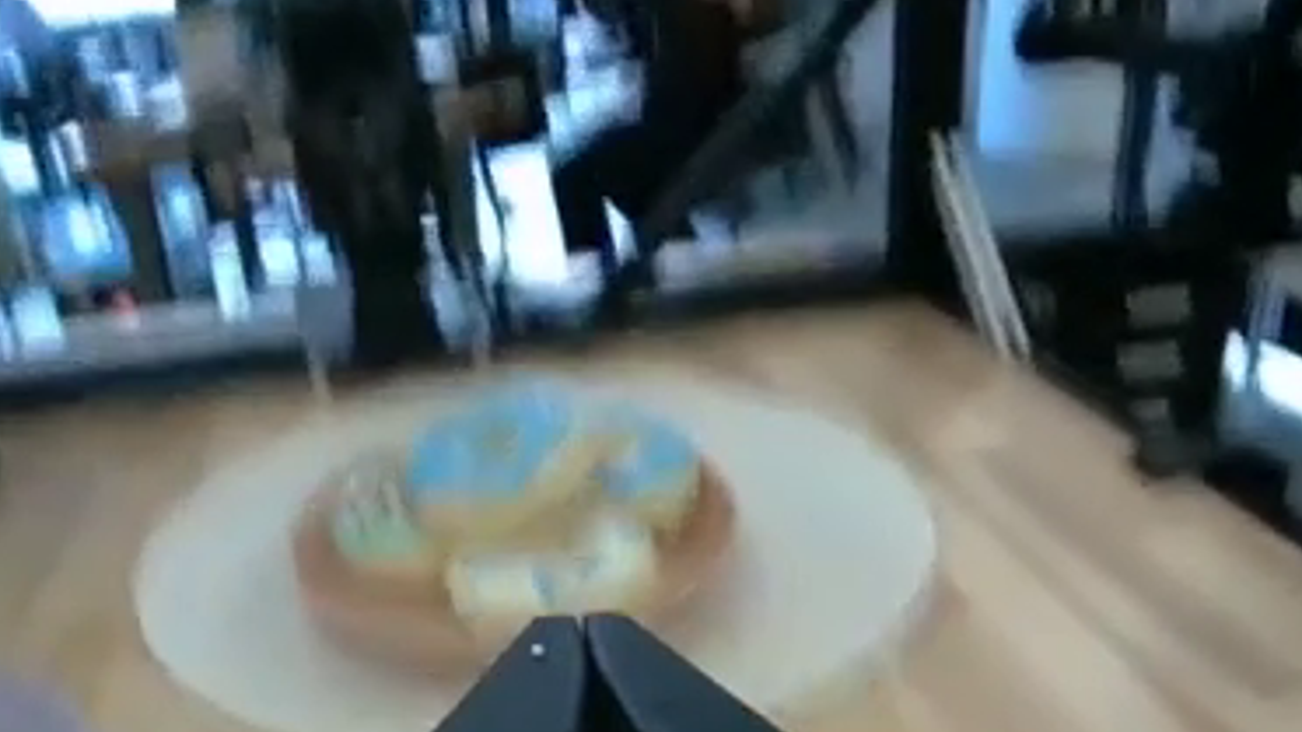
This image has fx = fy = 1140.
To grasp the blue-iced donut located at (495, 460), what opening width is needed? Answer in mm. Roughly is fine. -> The blue-iced donut located at (495, 460) is approximately 75 mm in width.
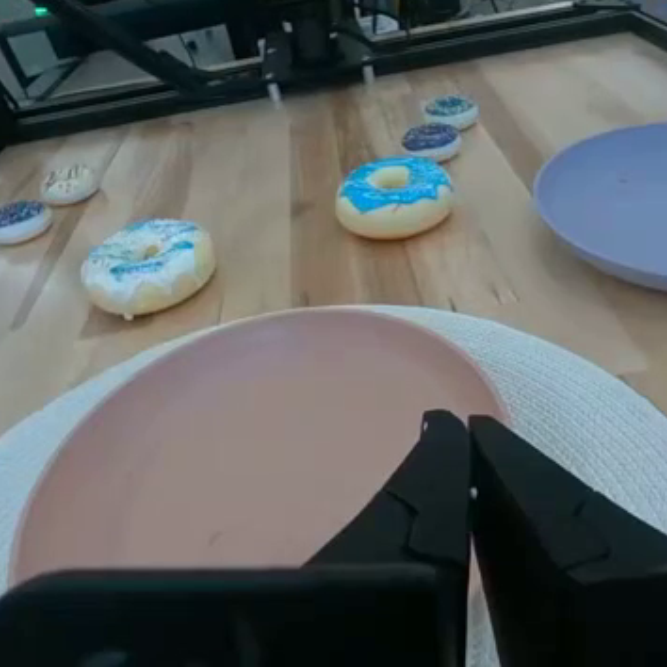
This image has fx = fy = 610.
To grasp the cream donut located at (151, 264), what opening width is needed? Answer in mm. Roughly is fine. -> The cream donut located at (151, 264) is approximately 81 mm in width.
